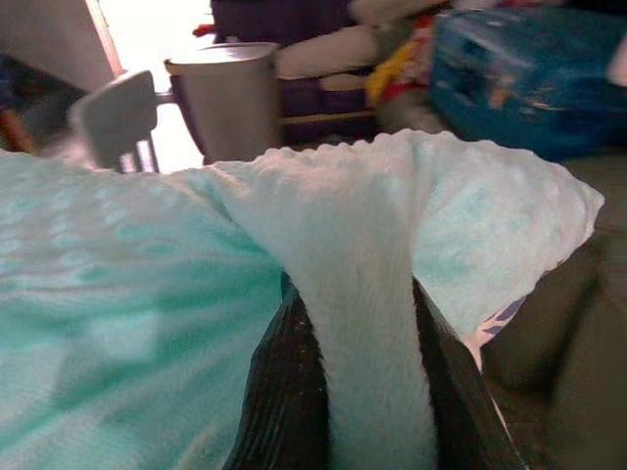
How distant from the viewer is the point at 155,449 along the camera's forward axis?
8.2cm

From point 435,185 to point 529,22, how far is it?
975 mm

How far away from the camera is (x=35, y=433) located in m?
0.087

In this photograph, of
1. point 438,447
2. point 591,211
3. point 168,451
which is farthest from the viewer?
point 591,211

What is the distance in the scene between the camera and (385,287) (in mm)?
67

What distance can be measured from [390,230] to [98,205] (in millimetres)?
131

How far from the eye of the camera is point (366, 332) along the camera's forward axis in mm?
64

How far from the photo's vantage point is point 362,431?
0.195 ft

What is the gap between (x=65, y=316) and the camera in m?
0.106

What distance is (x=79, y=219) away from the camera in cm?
15.1

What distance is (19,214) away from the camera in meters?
0.166

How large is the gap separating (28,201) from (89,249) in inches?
3.02

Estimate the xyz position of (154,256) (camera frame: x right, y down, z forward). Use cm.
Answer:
(-4.7, 0.7, 11.6)

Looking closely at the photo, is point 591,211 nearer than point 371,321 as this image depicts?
No

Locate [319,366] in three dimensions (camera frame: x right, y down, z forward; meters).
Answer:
(0.001, 0.021, 0.063)

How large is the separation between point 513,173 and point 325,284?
101mm

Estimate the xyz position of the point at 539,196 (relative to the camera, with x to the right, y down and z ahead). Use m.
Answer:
(0.076, -0.012, 0.136)

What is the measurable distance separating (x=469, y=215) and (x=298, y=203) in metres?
0.066

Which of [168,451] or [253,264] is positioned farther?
[253,264]

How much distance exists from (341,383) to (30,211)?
0.165 m

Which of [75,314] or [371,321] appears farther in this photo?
[75,314]

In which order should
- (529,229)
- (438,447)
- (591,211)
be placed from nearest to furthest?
1. (438,447)
2. (529,229)
3. (591,211)

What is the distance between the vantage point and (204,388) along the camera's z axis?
3.62 inches
